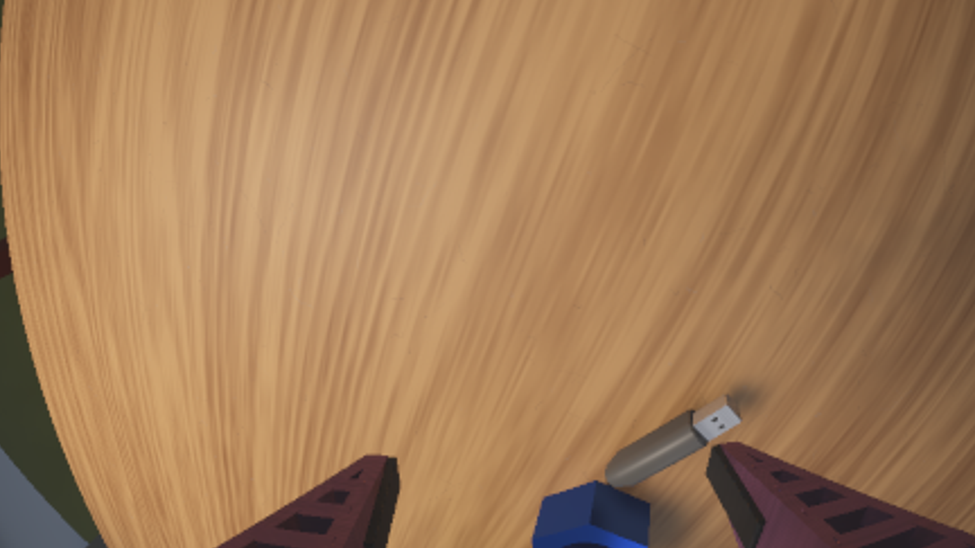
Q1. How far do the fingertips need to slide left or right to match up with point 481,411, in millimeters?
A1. Roughly 16 mm left for point 481,411.

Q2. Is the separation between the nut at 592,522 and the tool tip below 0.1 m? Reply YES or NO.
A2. YES.

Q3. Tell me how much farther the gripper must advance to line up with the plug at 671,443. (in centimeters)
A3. 5 cm from the fingertips.

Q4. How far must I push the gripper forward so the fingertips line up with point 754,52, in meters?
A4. Point 754,52 is 0.04 m ahead.

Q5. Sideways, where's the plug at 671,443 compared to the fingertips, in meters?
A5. Maybe 0.04 m right.

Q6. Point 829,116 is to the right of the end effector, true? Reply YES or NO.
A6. YES.

